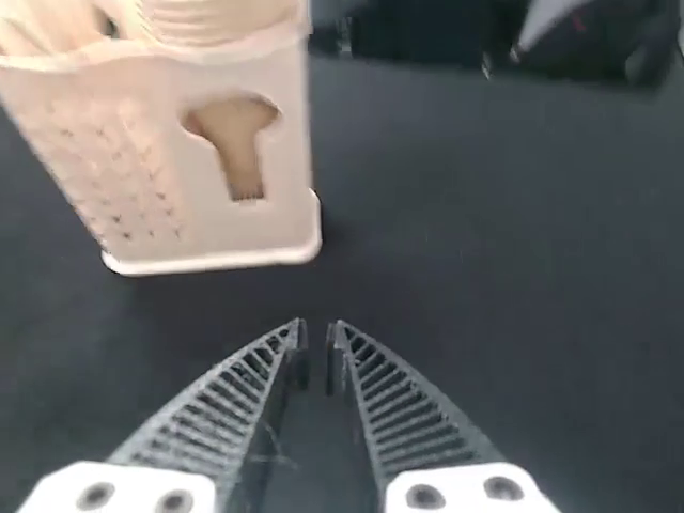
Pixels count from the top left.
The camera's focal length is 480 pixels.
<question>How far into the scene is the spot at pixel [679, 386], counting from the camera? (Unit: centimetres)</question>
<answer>25.2 cm</answer>
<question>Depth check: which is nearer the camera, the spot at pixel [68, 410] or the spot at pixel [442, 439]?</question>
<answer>The spot at pixel [442, 439]</answer>
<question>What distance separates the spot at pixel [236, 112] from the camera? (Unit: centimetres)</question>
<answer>23.6 cm</answer>
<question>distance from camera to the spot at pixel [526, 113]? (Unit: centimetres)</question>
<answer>36.9 cm</answer>
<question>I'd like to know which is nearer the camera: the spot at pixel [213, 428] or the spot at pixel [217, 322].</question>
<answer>The spot at pixel [213, 428]</answer>
